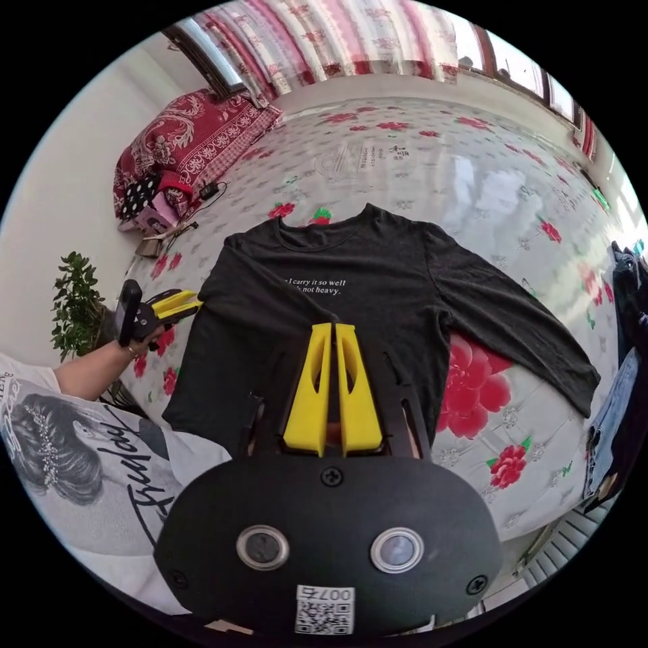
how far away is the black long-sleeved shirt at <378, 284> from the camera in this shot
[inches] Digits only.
13.5
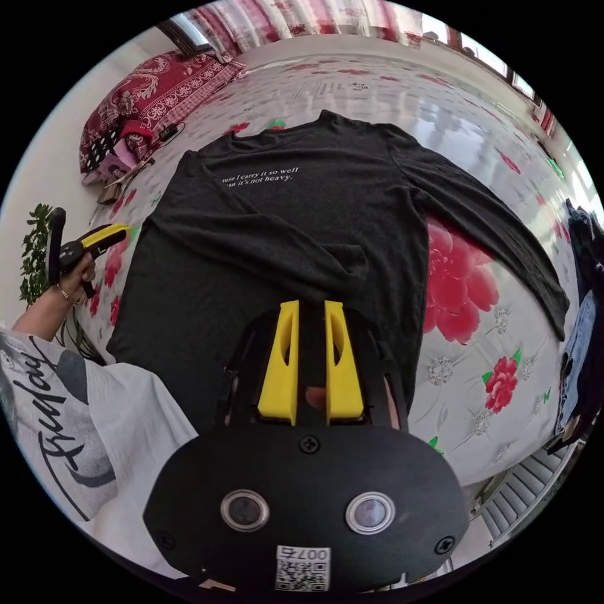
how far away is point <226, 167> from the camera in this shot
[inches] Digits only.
11.3
